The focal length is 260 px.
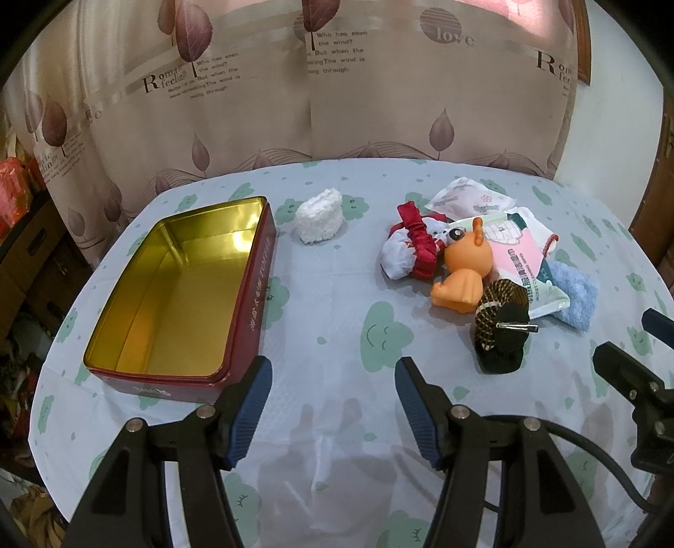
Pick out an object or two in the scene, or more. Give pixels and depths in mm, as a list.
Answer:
- empty tin (181, 291): 273 mm

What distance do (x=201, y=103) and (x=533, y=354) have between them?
63.5 cm

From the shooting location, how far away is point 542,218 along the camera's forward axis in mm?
320

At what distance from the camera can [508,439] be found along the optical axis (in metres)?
0.06

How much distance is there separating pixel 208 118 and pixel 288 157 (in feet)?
0.63

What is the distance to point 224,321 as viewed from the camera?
9.46 inches

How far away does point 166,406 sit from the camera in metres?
0.18

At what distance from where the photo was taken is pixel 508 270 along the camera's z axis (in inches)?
7.73

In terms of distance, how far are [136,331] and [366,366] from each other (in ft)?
0.84

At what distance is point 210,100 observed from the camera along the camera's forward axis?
14.04 inches

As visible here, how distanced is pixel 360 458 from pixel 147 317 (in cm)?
27.0

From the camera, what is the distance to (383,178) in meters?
0.41

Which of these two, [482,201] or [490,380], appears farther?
[482,201]

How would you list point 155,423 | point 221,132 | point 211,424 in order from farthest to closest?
point 221,132 > point 155,423 > point 211,424

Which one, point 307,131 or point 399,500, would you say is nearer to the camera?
point 399,500

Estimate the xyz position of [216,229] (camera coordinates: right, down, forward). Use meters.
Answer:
(-0.162, -0.085, 0.329)

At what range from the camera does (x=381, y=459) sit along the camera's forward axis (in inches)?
5.80

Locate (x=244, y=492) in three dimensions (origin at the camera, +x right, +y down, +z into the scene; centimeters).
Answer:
(-6.3, 14.2, 13.4)
